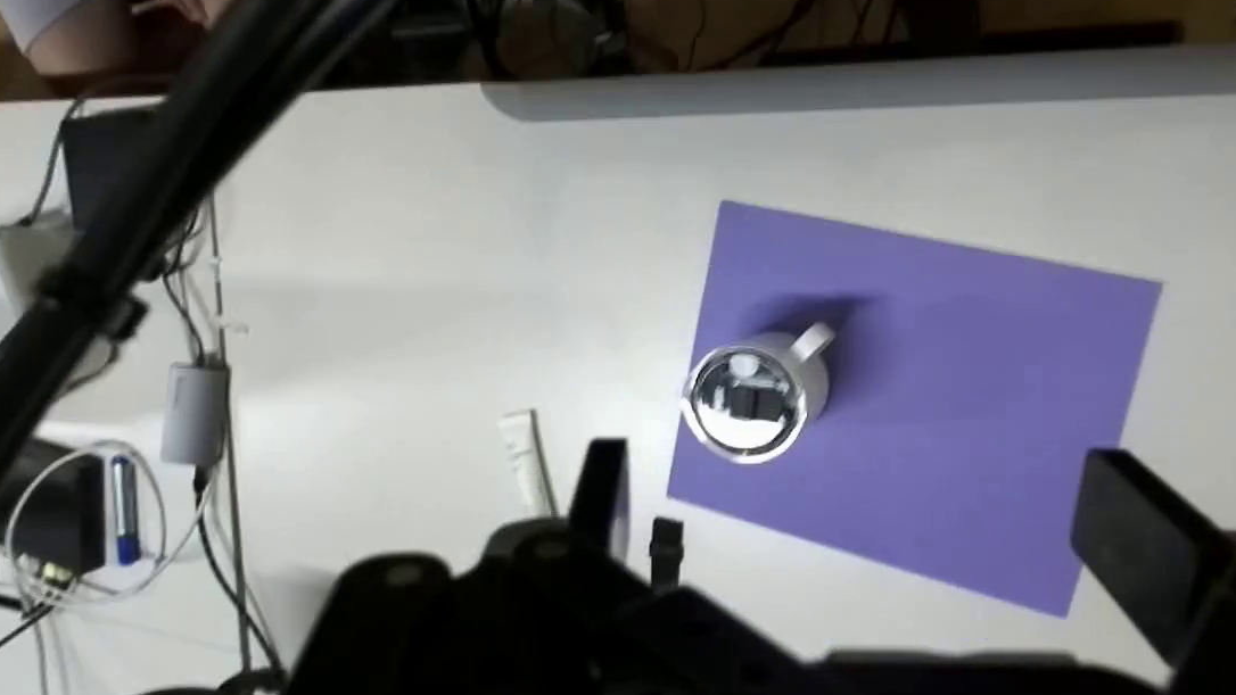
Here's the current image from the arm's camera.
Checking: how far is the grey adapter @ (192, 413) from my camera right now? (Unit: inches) 33.3 in.
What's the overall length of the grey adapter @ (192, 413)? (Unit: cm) 10.2 cm.
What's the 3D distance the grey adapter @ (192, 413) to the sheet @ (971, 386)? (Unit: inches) 29.6 in.
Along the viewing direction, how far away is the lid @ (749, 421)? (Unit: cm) 58.6 cm.
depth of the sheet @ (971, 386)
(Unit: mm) 627 mm.
